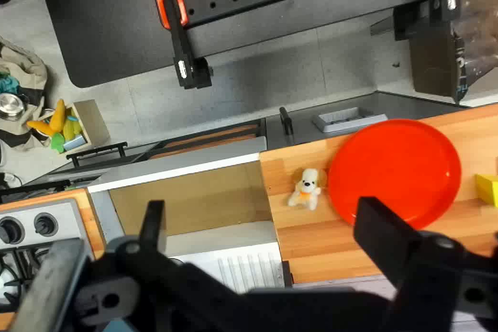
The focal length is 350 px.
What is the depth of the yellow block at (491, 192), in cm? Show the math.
Physical size ~ 4.4 cm
Endpoints: (491, 175), (491, 205)
Size in pixels = 205 - 175 = 30 px
Distance = focal length * physical size / size in pixels = 350 * 4.4 / 30 = 51.3 cm
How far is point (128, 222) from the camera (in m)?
0.765
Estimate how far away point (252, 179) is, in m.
0.687
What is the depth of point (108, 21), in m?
0.657
